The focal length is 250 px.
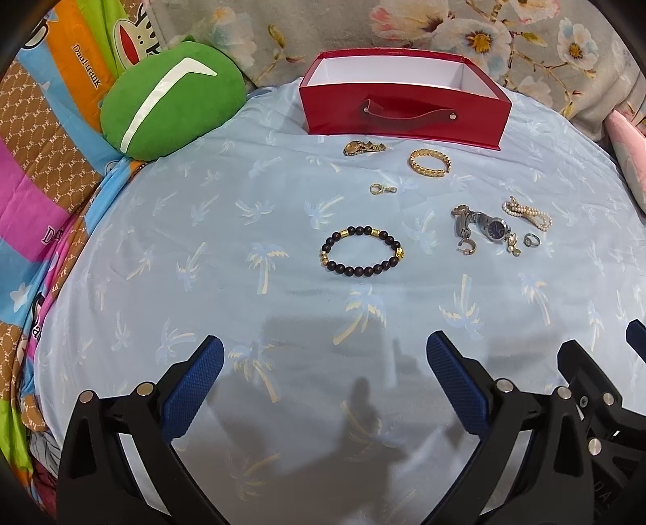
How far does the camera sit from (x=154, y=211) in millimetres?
319

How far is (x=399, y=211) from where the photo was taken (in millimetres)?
249

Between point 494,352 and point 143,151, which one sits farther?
point 143,151

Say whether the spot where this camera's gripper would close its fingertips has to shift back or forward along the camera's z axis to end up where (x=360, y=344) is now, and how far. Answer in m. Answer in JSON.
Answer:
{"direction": "forward", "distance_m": 0.047}

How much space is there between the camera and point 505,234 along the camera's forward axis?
0.200m

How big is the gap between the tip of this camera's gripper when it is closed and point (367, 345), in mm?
62

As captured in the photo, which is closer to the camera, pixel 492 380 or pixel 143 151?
pixel 492 380

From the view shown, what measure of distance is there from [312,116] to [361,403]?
14.79 inches

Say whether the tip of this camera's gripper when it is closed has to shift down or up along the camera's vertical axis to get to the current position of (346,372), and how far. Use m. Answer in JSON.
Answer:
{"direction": "down", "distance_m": 0.044}

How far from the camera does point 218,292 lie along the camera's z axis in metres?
0.218

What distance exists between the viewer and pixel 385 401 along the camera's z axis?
0.150 metres

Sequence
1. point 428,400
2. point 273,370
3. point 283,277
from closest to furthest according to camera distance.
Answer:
point 428,400 → point 273,370 → point 283,277

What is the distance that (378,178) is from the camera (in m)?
0.282

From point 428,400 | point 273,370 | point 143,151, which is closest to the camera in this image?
point 428,400

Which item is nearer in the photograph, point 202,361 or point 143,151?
point 202,361

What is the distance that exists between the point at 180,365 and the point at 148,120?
0.543m

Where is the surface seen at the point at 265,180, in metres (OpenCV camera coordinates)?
(-0.075, -0.107, 0.308)

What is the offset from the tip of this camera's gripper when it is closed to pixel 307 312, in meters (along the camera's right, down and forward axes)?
(-0.012, 0.006, 0.067)

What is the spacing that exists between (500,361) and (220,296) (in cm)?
24.9

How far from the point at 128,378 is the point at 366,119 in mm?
452

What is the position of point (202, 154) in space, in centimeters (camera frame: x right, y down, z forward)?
(-22.7, -20.4, 39.8)

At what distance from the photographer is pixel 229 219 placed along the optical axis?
27.4 centimetres

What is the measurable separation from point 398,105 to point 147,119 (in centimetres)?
49.0

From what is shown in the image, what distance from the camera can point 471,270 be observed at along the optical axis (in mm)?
198

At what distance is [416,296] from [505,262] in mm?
106

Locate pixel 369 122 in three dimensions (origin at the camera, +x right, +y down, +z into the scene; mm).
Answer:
(71, -213, 331)

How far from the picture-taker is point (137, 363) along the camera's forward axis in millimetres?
182
